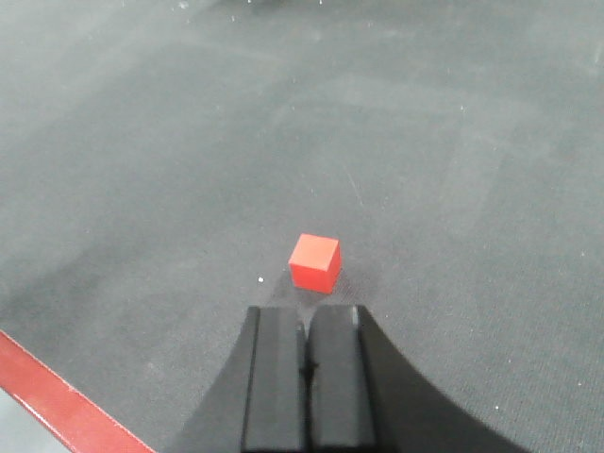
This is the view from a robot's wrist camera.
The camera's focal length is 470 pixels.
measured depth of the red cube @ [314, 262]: 40 cm
